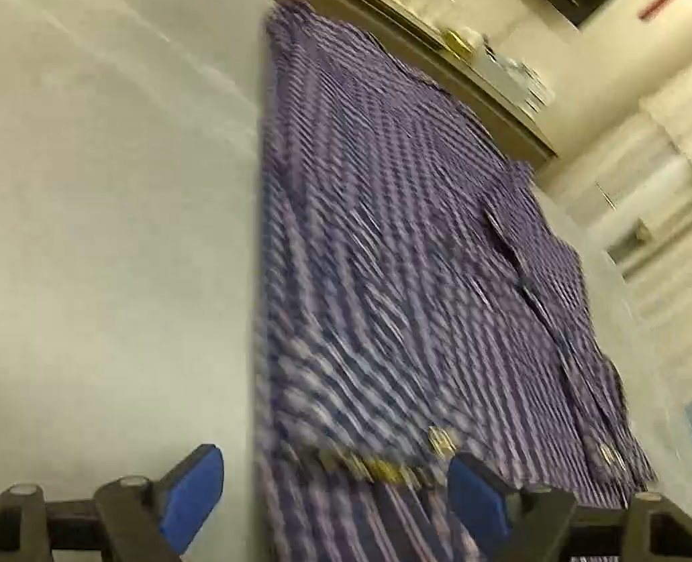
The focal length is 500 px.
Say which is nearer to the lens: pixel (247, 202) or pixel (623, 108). pixel (247, 202)
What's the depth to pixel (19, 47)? around 23.1 cm
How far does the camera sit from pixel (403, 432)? around 21.9 cm
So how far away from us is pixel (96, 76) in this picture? around 25.8 cm
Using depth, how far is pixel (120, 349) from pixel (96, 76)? around 18.8 cm
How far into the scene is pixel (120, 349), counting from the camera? around 16.7 cm
